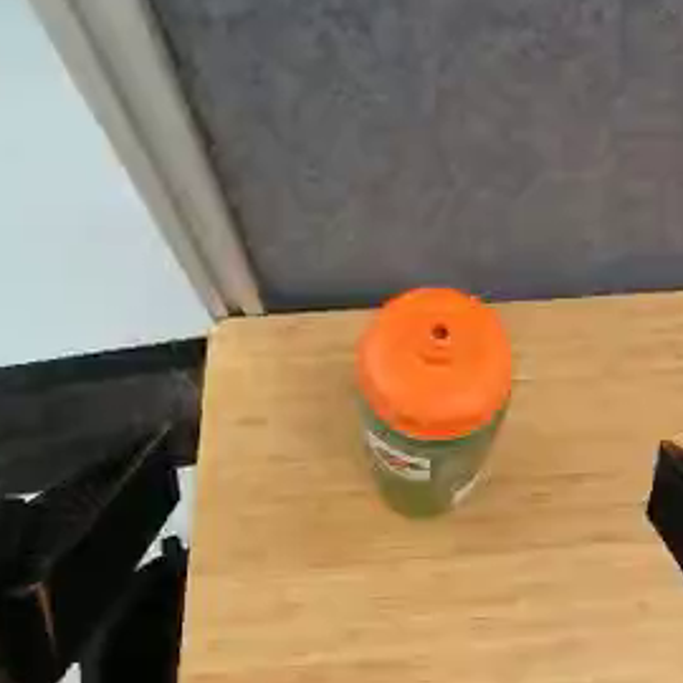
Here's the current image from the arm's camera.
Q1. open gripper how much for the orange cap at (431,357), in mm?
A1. roughly 65 mm

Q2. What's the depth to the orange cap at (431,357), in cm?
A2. roughly 24.9 cm

